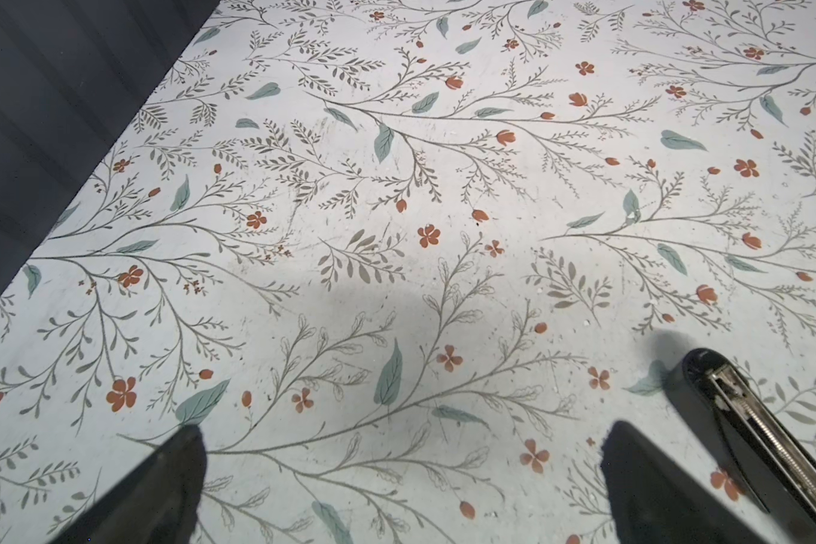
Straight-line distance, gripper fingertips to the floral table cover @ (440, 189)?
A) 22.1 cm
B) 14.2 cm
A)
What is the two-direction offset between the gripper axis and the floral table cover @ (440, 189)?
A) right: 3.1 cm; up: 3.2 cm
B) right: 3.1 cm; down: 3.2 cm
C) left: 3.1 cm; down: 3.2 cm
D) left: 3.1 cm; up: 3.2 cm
B)
